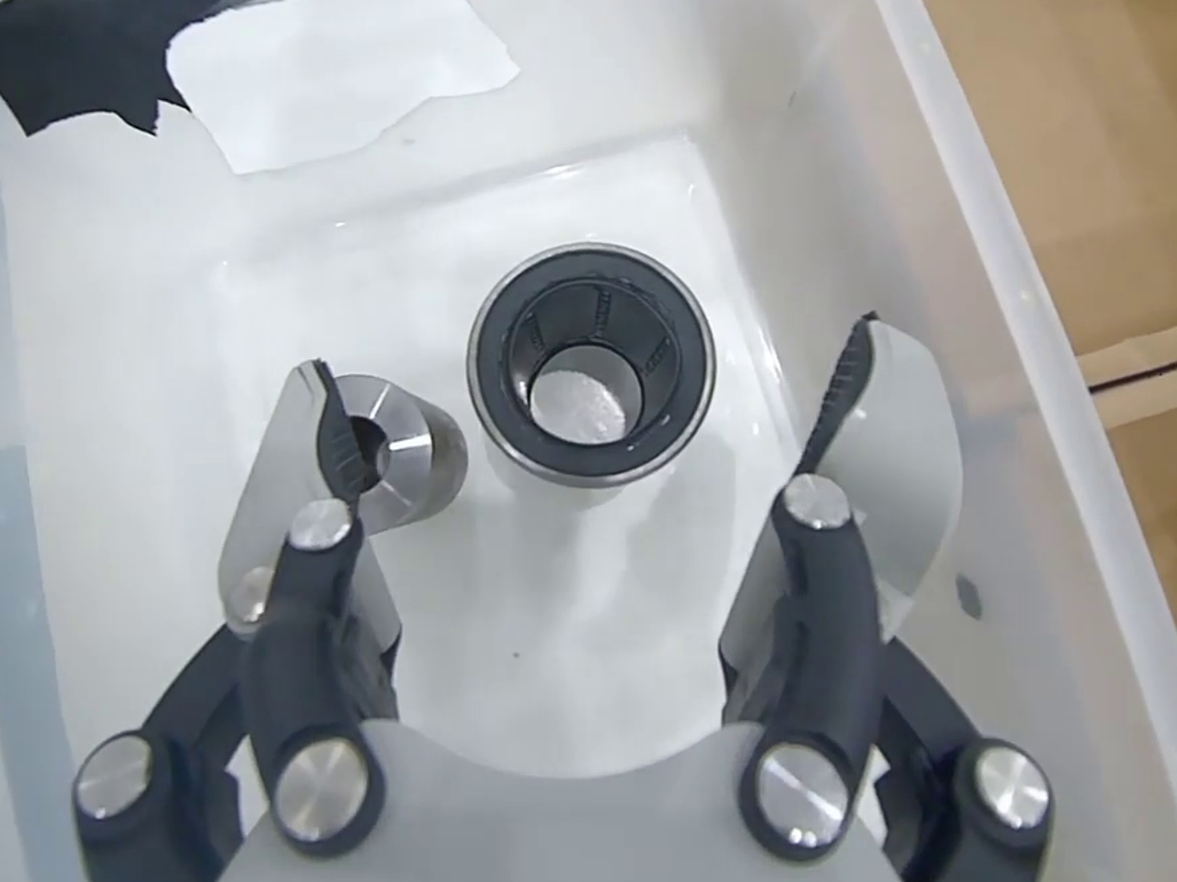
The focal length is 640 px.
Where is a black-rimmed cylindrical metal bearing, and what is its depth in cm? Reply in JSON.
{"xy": [680, 353], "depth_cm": 13.2}
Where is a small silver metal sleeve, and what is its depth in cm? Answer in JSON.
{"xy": [416, 461], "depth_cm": 14.6}
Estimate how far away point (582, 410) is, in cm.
19.9
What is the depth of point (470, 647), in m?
0.188
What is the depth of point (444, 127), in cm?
18.0
